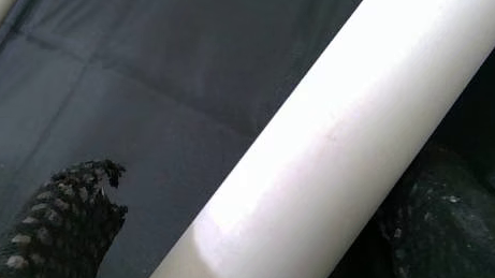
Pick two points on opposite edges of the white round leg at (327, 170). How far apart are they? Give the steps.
Actual size ≈ 2.9 cm
Opposite edges: (267, 125), (376, 207)
Size in pixels = √((376 − 267)² + (207 − 125)²) = 136 px
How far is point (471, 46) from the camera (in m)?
0.085
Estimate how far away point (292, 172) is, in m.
0.086
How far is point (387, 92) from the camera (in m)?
0.082
